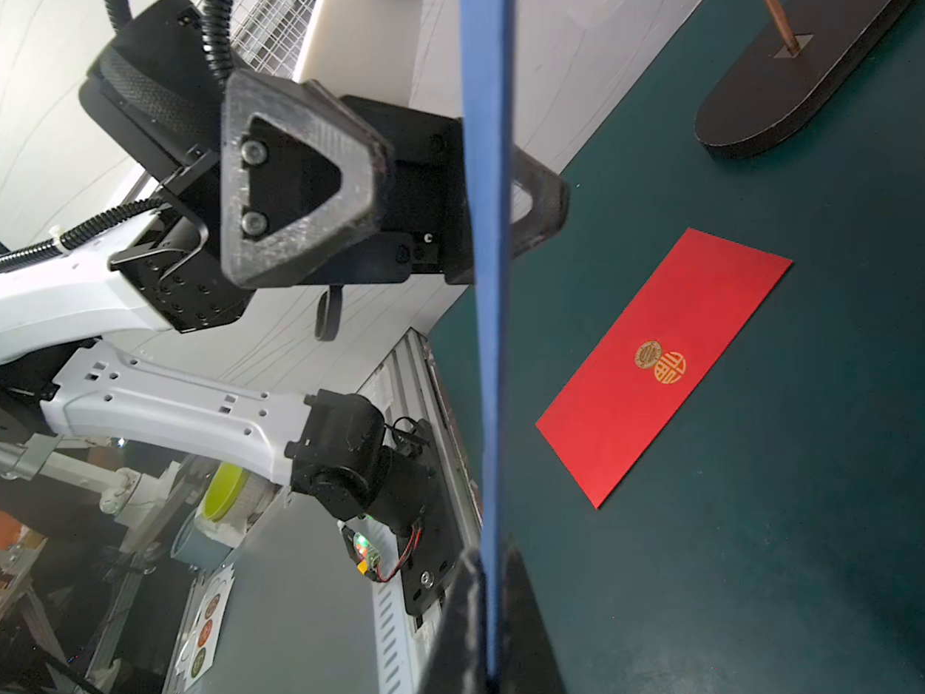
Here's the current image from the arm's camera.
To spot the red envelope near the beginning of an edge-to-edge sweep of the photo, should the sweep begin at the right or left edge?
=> right
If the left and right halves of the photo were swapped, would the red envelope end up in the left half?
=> yes
